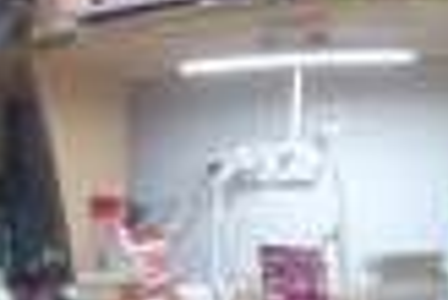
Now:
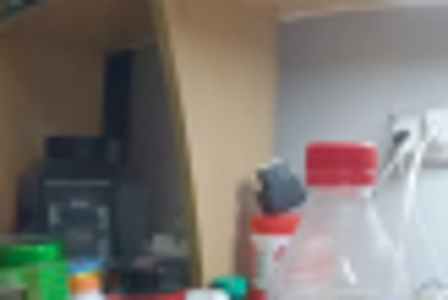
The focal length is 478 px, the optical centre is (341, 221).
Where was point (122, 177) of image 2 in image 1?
[19, 205]
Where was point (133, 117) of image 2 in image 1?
[26, 152]
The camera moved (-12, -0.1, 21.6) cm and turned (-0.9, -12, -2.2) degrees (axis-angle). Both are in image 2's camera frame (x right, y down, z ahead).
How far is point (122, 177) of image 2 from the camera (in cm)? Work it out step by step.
Match in image 1: (19, 205)
Lens distortion: too large to triangulate
Estimated depth: about 61.0 cm
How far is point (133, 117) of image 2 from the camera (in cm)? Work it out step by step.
Match in image 1: (26, 152)
Lens distortion: too large to triangulate
Estimated depth: about 82.7 cm
